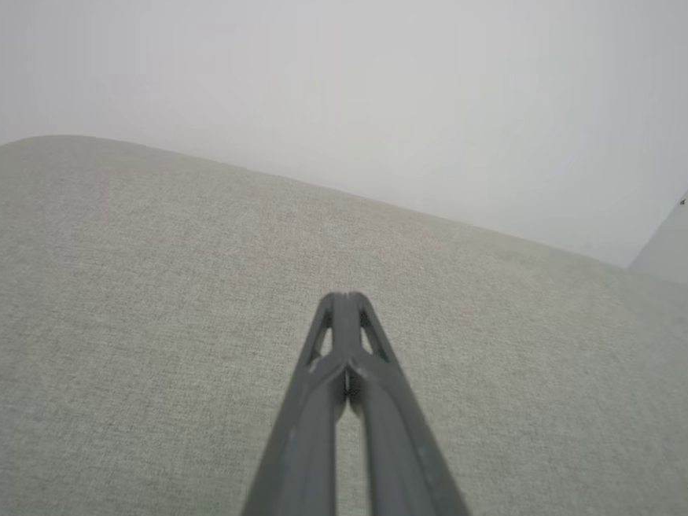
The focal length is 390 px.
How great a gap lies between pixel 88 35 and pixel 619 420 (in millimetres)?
760

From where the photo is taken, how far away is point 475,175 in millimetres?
680

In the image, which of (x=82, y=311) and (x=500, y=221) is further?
(x=500, y=221)

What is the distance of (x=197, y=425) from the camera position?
201 millimetres

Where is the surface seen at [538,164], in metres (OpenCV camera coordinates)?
(0.345, -0.166, 0.673)

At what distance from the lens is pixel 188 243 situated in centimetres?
31.6

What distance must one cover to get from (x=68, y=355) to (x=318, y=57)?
1.682 feet

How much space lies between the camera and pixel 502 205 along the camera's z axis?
71.6 cm

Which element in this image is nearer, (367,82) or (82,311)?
(82,311)

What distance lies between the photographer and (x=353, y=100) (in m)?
0.60

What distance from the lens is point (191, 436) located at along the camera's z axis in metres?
0.20

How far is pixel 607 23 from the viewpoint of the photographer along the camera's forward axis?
54.6 cm

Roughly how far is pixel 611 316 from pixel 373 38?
47.3 cm

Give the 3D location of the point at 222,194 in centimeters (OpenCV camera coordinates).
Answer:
(-12.7, -6.8, 40.7)

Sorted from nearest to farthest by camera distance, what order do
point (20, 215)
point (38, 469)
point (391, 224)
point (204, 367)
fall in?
point (38, 469) → point (204, 367) → point (20, 215) → point (391, 224)

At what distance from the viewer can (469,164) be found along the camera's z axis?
66.8 cm

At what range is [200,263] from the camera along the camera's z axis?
0.30 metres

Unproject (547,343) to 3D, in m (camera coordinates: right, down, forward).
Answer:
(0.168, 0.070, 0.319)

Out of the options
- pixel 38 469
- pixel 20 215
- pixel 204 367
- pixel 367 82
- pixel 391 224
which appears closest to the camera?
pixel 38 469

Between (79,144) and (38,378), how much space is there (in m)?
0.36

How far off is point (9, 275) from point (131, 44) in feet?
1.47

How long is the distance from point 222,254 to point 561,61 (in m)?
0.59

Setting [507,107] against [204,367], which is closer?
[204,367]
